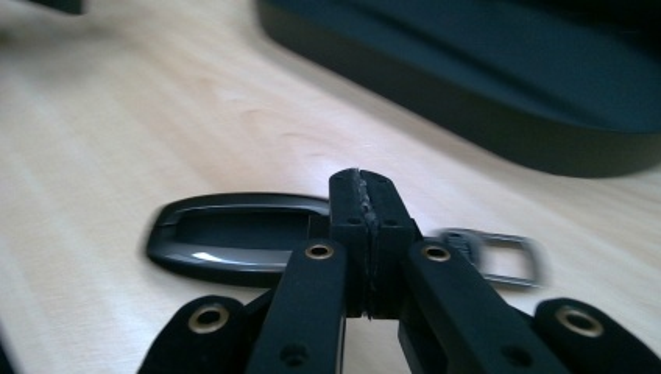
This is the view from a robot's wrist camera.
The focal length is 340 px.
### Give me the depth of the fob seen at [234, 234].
11.6 centimetres.

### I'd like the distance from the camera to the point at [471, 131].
16.4 centimetres.

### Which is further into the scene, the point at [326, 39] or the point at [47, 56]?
The point at [47, 56].

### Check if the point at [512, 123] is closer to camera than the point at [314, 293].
No.

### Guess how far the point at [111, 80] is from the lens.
21.3 centimetres.

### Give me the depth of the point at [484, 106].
15.0 centimetres.

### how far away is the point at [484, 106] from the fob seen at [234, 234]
11.9 centimetres.

